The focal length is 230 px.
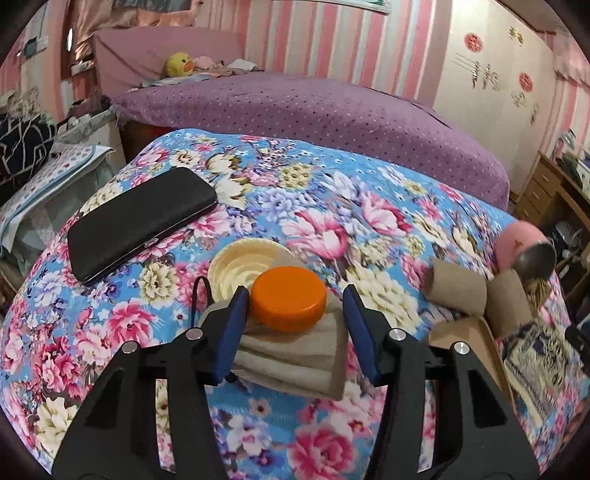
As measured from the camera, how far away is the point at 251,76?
1.32 meters

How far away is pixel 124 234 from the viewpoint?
151 mm

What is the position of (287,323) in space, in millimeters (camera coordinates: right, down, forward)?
(-3, 41, 100)

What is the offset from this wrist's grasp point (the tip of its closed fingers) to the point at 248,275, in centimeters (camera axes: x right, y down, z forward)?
(-3.1, -0.7, 2.2)

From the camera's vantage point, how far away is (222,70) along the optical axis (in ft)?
5.05

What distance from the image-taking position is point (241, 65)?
2.01 meters

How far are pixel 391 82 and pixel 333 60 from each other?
0.72m

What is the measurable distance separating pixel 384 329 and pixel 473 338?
0.429 feet

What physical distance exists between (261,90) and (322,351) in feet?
3.36

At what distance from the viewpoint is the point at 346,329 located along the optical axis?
109mm

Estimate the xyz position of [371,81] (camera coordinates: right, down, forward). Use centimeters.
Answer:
(89.2, -177.0, 209.4)

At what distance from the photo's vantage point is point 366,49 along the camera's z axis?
184.2cm

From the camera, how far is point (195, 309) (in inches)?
5.20

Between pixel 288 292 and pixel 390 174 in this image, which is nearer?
pixel 288 292

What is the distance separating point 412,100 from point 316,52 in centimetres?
124.6

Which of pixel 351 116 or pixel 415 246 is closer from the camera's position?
pixel 415 246

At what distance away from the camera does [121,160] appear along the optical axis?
3.309ft

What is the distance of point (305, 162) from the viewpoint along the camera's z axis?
0.896 feet

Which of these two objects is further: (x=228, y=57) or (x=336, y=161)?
(x=228, y=57)

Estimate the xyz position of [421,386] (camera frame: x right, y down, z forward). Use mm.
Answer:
(36, 43, 47)

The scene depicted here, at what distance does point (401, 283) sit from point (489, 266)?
0.450 feet

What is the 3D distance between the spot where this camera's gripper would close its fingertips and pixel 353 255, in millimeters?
75

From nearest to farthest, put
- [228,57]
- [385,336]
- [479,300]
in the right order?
[385,336] < [479,300] < [228,57]

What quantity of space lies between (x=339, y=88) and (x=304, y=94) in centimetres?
58.4

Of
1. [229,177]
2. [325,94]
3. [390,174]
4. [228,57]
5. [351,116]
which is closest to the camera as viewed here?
[229,177]

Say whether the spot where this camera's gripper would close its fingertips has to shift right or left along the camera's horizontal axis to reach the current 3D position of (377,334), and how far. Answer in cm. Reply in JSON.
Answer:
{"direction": "right", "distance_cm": 3.1}

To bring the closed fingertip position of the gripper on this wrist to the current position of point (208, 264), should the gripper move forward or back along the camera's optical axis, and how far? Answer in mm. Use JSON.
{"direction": "forward", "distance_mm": 30}
